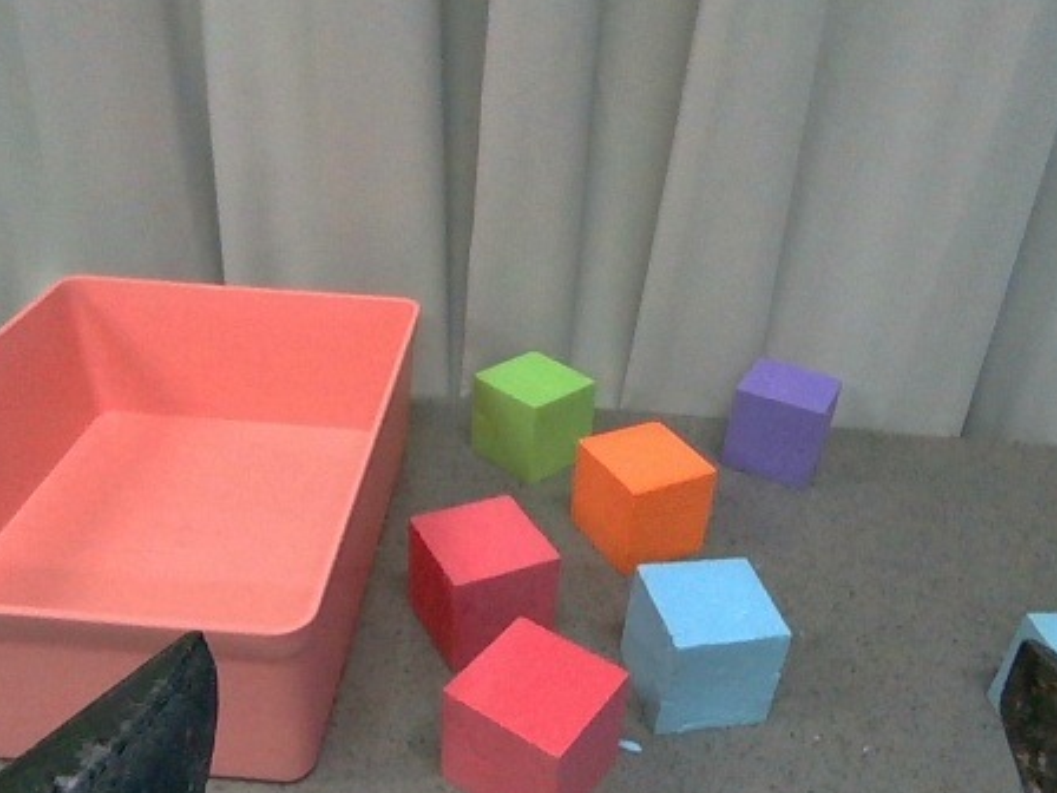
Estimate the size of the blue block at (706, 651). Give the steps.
Actual size: about 8.3 cm
Opposite edges: (697, 559), (714, 728)
Size in pixels = sqrt((714 - 697)^2 + (728 - 559)^2) = 170 px
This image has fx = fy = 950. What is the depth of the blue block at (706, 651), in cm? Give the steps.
Depth = focal length * actual size / size in pixels = 950 * 8.3 / 170 = 46.4 cm
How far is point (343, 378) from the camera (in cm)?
66.2
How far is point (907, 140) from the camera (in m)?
0.61
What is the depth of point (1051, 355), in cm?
69.0
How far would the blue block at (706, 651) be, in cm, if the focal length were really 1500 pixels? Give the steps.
Depth = focal length * actual size / size in pixels = 1500 * 8.3 / 170 = 73.2 cm
